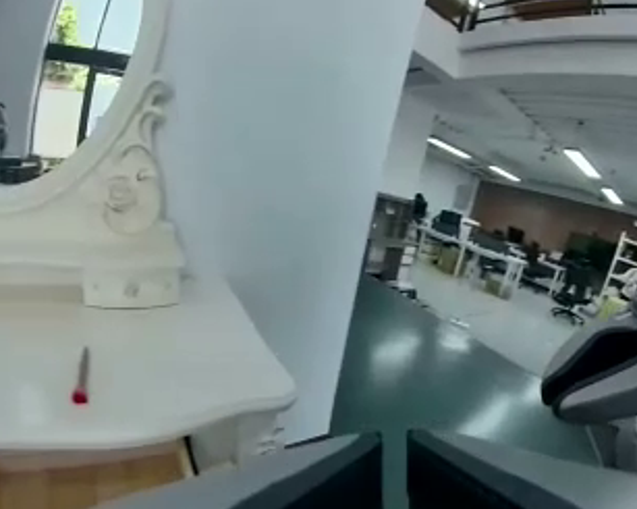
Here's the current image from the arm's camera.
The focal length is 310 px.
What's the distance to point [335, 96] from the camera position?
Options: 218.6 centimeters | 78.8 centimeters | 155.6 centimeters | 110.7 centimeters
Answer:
78.8 centimeters
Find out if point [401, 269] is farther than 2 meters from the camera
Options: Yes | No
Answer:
Yes
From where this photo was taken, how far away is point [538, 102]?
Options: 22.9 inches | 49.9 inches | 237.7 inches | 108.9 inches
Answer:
108.9 inches
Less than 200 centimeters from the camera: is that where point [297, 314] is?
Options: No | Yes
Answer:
Yes
